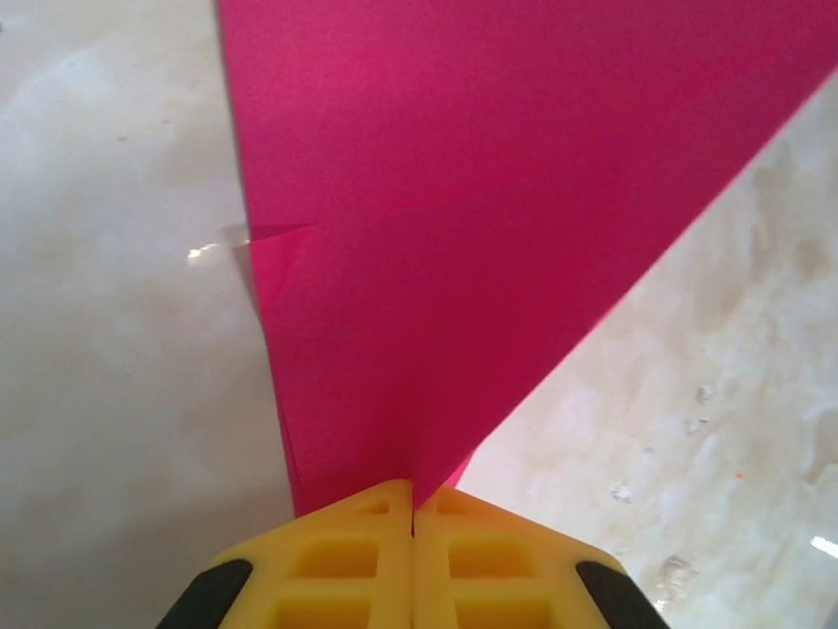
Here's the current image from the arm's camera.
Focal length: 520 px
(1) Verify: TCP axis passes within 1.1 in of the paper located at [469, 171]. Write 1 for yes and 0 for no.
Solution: 0
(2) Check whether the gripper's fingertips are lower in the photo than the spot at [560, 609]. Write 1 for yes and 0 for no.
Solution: 0
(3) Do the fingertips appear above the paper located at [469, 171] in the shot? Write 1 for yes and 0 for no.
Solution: 0
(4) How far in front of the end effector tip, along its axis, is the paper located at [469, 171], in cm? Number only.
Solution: 4.4
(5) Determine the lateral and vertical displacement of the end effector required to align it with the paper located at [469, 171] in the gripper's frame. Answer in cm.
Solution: 1.1 to the right; 5.2 up
